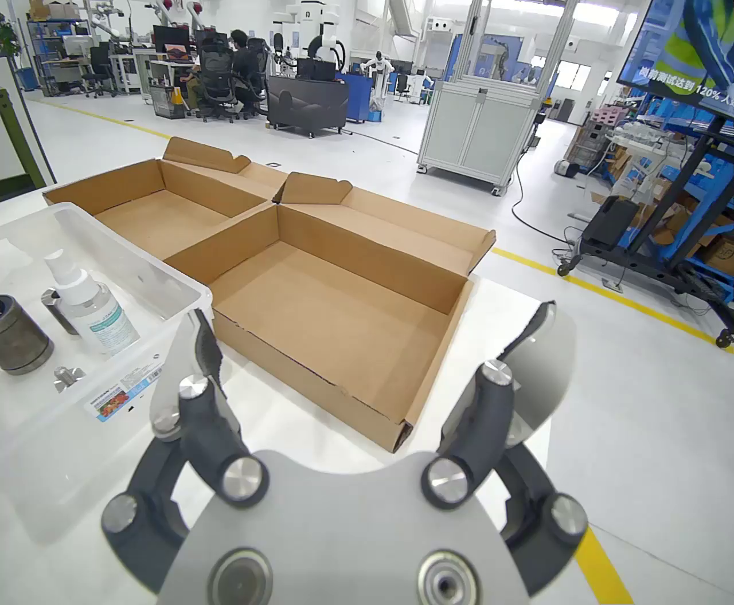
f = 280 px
greater camera distance (the point at column 225, row 333, the point at column 596, row 299)	The point at column 596, row 299.
deeper of the point at column 180, row 52 and the point at column 422, row 299	The point at column 180, row 52.
the point at column 524, row 205 z-depth	2.44 m.
camera-to-point at column 521, row 163 distance	3.57 m.
the point at column 181, row 490 depth	0.21 m.
the point at column 180, row 52 to the point at column 422, row 299 straight line	5.28 m.
